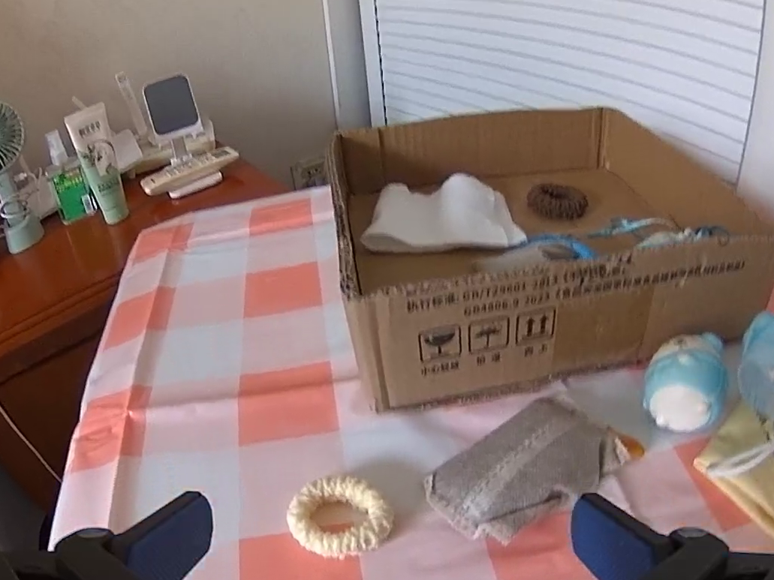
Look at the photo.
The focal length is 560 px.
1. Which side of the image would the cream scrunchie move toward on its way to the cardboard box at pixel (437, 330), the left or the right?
right
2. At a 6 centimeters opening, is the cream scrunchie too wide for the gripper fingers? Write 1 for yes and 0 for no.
0
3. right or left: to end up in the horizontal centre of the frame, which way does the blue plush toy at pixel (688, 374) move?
left
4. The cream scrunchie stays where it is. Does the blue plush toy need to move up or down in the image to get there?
down
